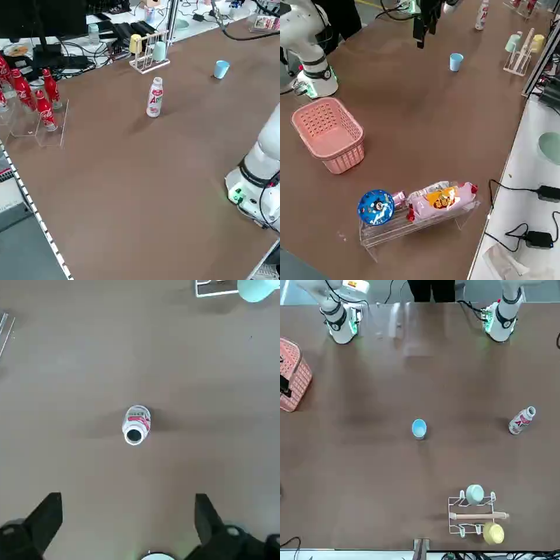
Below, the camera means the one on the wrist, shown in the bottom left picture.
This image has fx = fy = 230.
So which is further, point column 143, row 432 or point column 253, row 456?
point column 253, row 456

So which is further, point column 150, row 472 or the bottle at column 134, row 424?
point column 150, row 472

Under 10 in from the camera, point column 6, row 498? True or false?
False.

Checking: how far is point column 137, row 486 from my camera right now, in inches? Round it. Number only.
27

Where along the depth axis is point column 169, row 473, counting from the camera, in inches? Round it. Number only.
26

